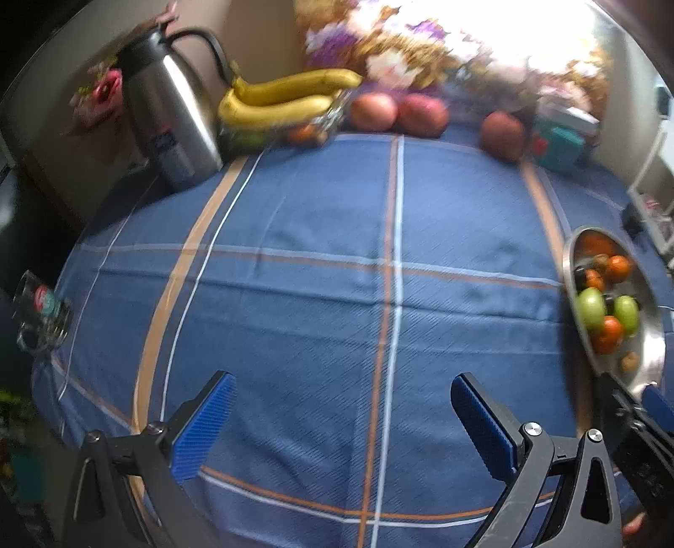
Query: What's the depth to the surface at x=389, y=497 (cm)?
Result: 14.5
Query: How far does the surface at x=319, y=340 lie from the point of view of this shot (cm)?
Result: 20.6
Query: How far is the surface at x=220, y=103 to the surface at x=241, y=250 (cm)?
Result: 26.3
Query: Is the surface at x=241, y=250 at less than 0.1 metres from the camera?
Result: nope
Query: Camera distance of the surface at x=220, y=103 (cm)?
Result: 28.3
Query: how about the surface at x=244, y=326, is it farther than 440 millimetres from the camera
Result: nope
